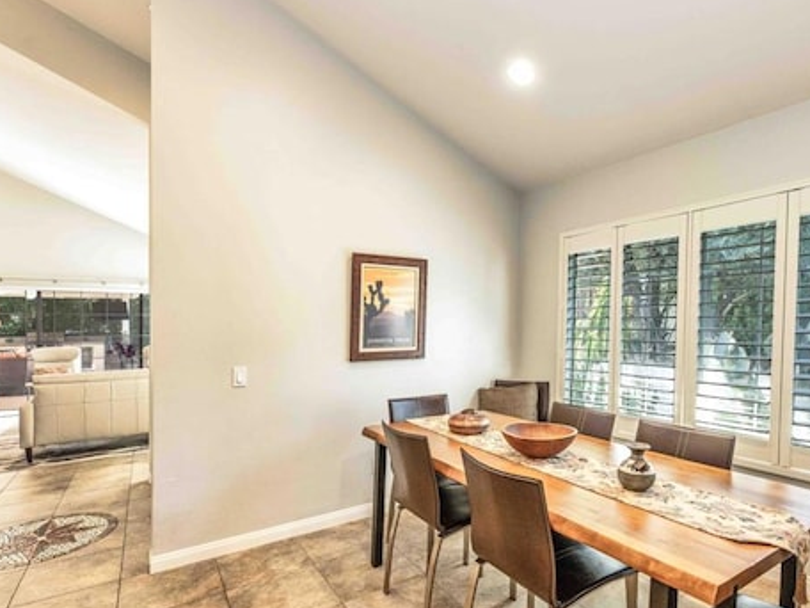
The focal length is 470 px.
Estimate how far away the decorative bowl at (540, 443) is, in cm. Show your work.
Edges: (501, 432), (578, 432)
Actual size ≈ 35.1 cm
Apparent size = 578 − 501 = 77 px
Distance from the camera = focal length × actual size / apparent size = 470 × 35.1 / 77 = 214.2 cm
